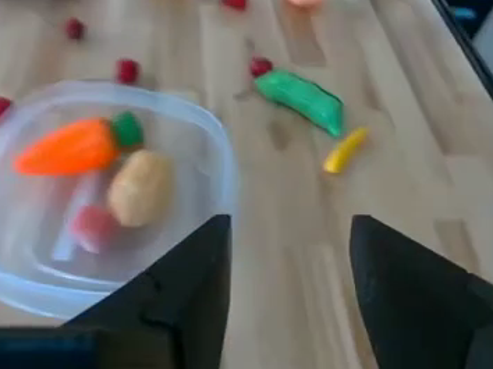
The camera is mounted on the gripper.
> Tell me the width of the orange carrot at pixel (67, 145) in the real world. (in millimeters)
38 mm
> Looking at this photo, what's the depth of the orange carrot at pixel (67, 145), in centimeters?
31.1 cm
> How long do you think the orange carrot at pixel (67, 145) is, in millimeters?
85 mm
